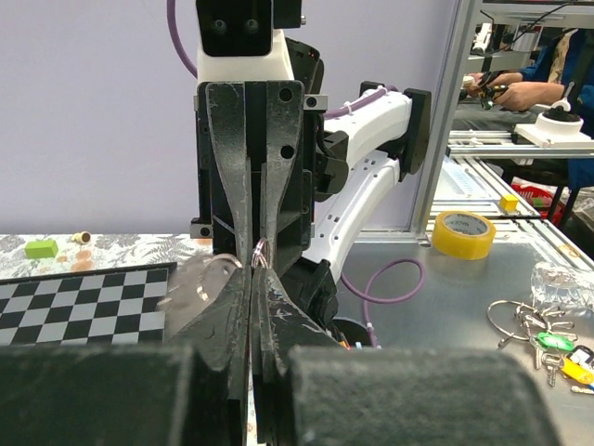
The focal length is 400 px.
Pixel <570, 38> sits 129.1 cm from the camera.
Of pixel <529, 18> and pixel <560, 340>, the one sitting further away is pixel <529, 18>.
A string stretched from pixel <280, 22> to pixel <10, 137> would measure 71.8 cm.
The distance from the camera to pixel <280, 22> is 22.5 cm.
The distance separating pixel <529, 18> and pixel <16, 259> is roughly 108.9 cm.
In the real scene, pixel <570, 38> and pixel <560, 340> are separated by 110.9 cm, point to point.
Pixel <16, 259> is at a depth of 71.4 cm.
